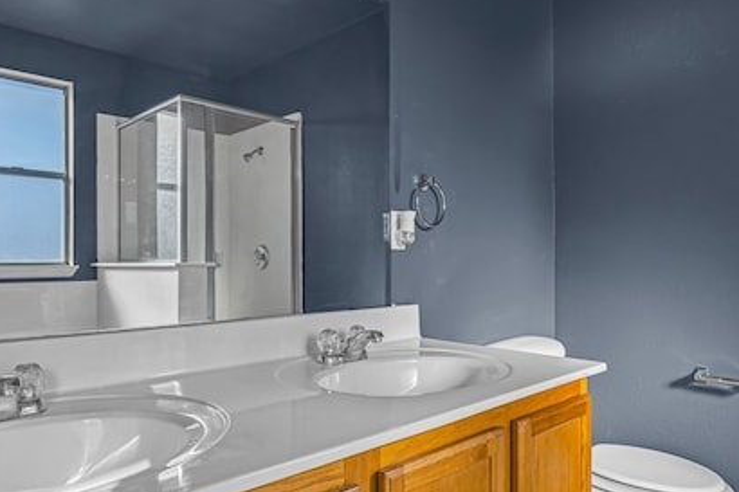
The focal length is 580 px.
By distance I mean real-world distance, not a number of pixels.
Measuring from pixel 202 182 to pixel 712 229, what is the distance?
187cm

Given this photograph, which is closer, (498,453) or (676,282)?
(498,453)

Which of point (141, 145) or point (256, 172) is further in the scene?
point (256, 172)

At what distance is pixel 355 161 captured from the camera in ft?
5.83

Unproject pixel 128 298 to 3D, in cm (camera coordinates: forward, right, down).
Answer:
(119, -52, 11)

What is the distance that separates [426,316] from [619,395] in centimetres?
104

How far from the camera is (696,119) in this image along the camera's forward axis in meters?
2.30

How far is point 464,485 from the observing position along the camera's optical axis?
3.69 ft

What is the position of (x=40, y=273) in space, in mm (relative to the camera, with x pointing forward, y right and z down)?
(1067, -642, 53)

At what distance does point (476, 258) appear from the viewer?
87.4 inches

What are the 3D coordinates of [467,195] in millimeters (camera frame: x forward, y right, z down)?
(2180, 352, -184)

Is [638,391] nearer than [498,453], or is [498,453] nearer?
[498,453]

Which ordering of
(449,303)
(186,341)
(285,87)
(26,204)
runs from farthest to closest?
(449,303), (285,87), (186,341), (26,204)

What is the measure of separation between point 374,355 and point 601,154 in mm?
1513

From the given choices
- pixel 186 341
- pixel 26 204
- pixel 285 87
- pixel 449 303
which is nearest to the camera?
pixel 26 204

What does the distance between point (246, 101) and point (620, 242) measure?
5.60 feet

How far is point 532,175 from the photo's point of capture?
8.35 feet

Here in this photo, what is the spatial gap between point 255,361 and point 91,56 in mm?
785

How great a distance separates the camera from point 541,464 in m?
1.34

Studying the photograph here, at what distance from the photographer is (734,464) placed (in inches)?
86.4

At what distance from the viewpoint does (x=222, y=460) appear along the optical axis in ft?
2.46

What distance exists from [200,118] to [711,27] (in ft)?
6.40

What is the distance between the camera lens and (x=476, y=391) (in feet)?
3.91
